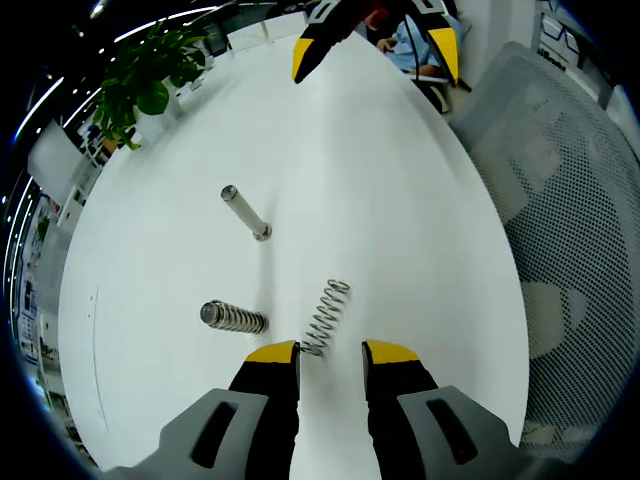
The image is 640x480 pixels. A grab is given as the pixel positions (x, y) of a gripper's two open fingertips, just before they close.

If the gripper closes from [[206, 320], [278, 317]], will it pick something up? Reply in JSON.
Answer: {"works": true}

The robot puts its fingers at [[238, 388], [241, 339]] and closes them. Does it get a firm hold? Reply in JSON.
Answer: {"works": false, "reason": "finger_hits_object"}

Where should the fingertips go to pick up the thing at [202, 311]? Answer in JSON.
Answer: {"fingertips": [[233, 279], [247, 359]]}

